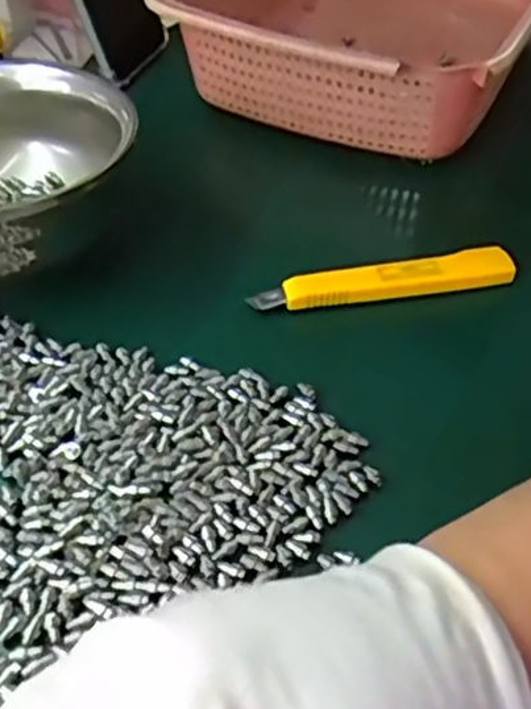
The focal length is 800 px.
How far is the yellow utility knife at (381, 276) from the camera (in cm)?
38.0
